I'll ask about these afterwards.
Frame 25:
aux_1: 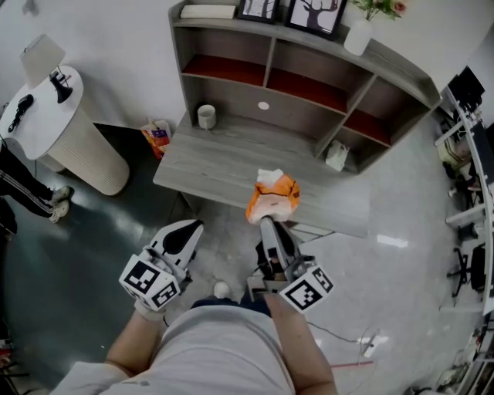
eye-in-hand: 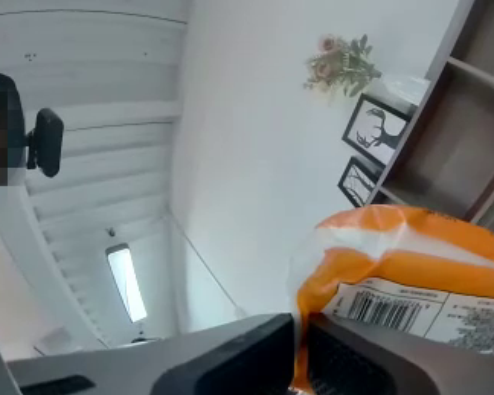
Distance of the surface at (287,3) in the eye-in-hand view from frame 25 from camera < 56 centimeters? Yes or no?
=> No
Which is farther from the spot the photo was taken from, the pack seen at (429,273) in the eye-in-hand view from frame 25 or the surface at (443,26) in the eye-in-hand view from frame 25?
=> The surface at (443,26) in the eye-in-hand view from frame 25
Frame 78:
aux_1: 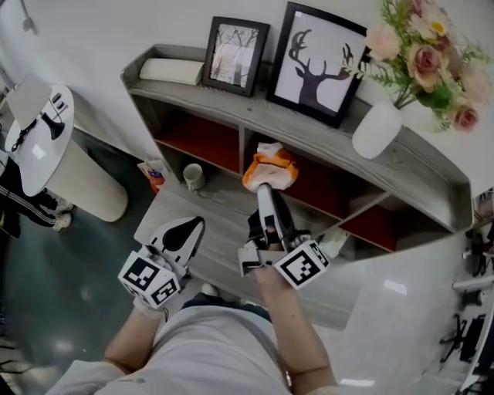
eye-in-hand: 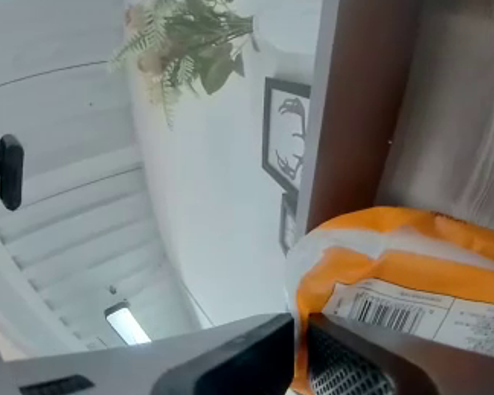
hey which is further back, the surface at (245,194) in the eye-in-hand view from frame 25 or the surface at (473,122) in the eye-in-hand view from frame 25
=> The surface at (245,194) in the eye-in-hand view from frame 25
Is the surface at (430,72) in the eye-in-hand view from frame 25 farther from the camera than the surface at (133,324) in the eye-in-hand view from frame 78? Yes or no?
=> No
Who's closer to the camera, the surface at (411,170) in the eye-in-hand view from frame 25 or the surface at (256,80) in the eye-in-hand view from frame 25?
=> The surface at (411,170) in the eye-in-hand view from frame 25
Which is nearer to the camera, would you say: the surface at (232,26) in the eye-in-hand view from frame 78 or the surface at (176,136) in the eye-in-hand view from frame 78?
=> The surface at (232,26) in the eye-in-hand view from frame 78
